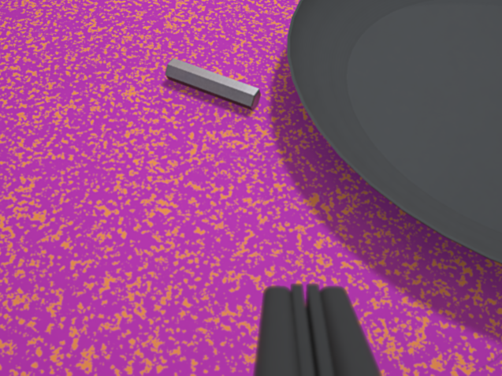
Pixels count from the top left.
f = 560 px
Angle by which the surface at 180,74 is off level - 60°
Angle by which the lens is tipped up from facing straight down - 40°
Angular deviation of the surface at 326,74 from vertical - 63°
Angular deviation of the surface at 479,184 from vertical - 90°
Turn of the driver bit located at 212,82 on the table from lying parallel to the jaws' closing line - 25°
